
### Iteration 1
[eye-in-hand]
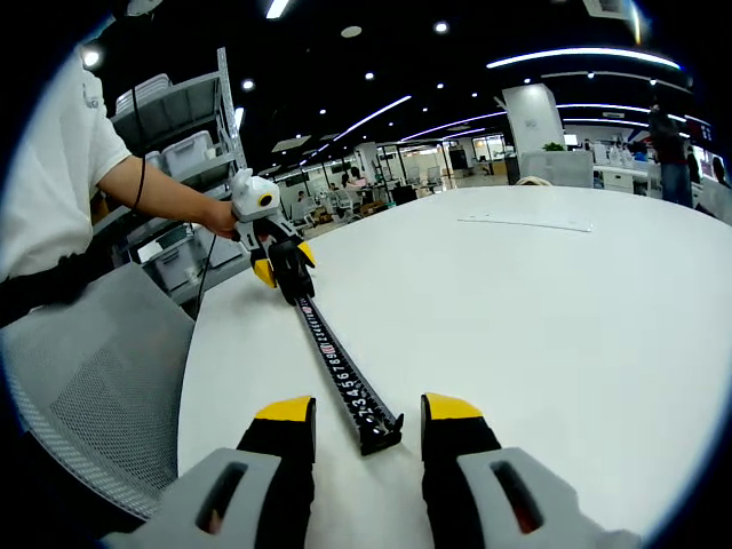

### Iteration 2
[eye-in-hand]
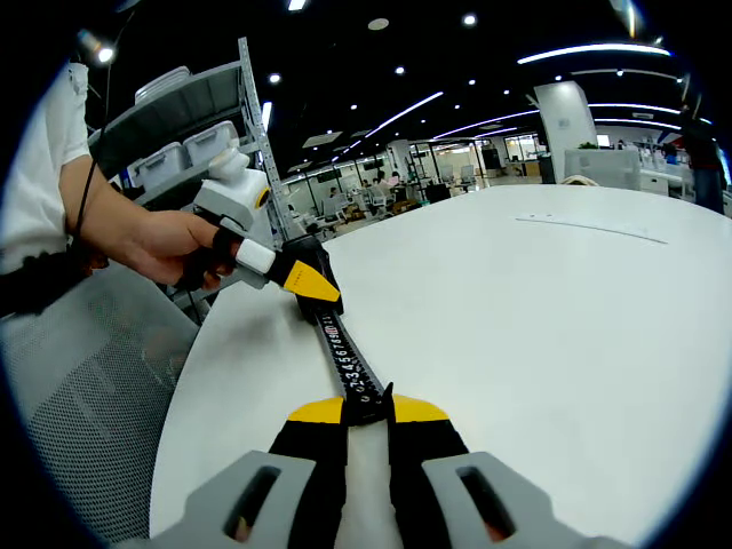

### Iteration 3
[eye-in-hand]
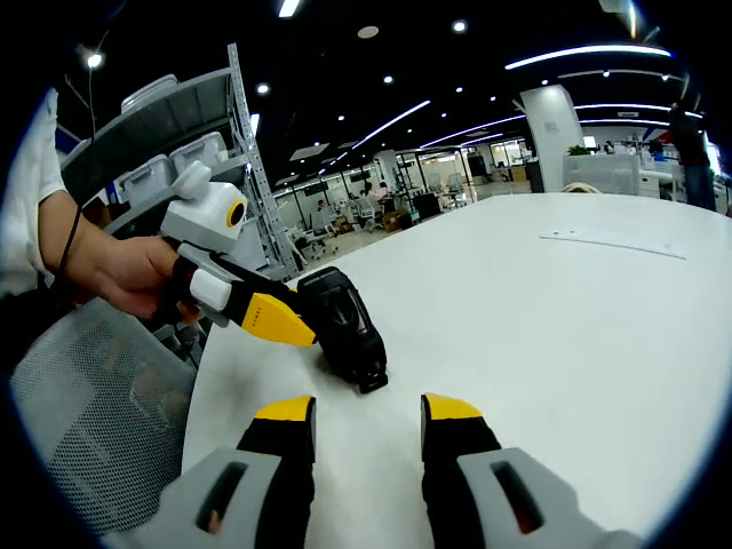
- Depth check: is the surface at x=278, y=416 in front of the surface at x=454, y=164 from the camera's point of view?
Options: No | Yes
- Yes
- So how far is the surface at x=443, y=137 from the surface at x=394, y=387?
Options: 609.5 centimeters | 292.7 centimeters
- 609.5 centimeters
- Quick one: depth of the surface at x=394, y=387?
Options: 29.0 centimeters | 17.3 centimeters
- 17.3 centimeters
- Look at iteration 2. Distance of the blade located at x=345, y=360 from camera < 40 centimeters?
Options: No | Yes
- Yes
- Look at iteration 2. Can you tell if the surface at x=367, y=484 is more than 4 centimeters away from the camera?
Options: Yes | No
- Yes
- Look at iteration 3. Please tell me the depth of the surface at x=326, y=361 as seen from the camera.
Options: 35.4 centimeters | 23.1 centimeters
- 23.1 centimeters
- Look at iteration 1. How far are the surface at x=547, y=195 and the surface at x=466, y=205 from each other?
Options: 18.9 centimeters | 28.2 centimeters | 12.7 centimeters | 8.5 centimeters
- 28.2 centimeters
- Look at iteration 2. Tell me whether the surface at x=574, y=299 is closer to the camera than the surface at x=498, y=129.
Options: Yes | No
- Yes
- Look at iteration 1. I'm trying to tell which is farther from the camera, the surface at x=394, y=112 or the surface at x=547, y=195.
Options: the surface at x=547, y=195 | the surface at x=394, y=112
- the surface at x=394, y=112
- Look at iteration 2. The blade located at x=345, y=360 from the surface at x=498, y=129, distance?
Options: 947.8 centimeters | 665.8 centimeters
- 665.8 centimeters
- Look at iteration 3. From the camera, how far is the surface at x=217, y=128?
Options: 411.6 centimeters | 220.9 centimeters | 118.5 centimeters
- 118.5 centimeters
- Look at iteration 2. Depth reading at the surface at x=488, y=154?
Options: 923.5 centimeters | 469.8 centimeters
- 469.8 centimeters
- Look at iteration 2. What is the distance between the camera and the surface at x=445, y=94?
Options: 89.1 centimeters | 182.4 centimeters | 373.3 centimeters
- 373.3 centimeters
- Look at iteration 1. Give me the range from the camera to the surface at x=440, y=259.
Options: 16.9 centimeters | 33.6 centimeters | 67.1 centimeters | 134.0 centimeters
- 33.6 centimeters
